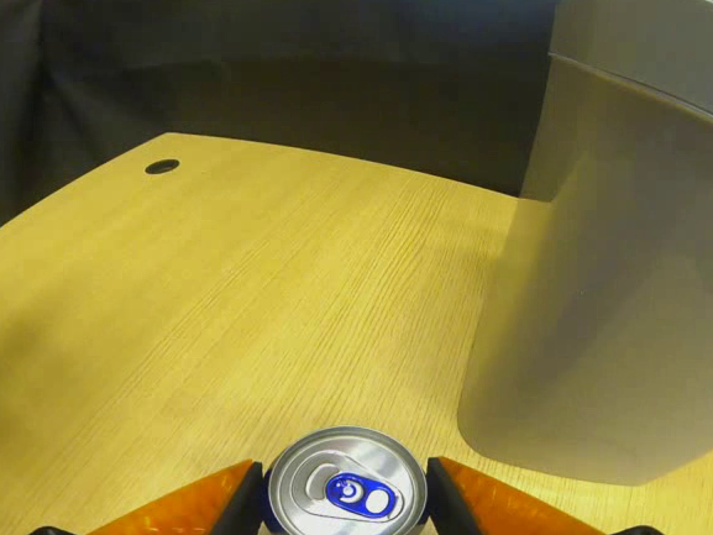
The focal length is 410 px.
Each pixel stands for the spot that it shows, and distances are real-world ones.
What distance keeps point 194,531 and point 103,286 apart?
337mm

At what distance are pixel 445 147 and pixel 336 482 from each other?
48.5cm

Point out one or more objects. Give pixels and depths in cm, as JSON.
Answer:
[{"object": "pop can", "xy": [345, 496], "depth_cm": 11.1}, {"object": "wooden desktop", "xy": [142, 339], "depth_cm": 28.7}, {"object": "pale grey garbage bin", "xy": [661, 314], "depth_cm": 11.0}]

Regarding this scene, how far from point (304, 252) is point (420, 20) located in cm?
35.2

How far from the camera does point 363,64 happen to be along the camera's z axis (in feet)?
1.492

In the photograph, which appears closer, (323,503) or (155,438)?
(323,503)

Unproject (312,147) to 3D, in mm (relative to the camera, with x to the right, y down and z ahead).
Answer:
(-67, -211, 580)

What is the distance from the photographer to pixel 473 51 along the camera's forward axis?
391 mm

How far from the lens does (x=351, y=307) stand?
32.6cm

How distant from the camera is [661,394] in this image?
0.129 metres

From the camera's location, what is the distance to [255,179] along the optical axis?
50.5 centimetres

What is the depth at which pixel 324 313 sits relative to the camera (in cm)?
32.0

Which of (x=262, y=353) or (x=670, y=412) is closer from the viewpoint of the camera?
(x=670, y=412)

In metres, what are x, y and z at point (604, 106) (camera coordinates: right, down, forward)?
(0.076, -0.058, 0.094)

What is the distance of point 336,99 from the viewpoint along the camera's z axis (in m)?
0.505

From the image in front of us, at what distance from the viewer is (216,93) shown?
1.840 ft

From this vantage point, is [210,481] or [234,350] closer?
[210,481]

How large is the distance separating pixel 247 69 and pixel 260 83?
3.3 cm
